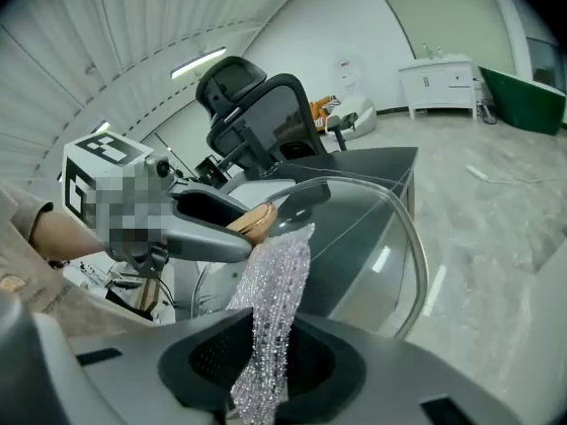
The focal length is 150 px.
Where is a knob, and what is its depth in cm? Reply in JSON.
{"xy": [253, 221], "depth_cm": 13.8}
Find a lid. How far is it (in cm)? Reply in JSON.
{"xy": [372, 232], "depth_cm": 13.8}
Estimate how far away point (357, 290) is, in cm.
11.4
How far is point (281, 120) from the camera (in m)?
0.531
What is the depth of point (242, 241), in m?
0.134
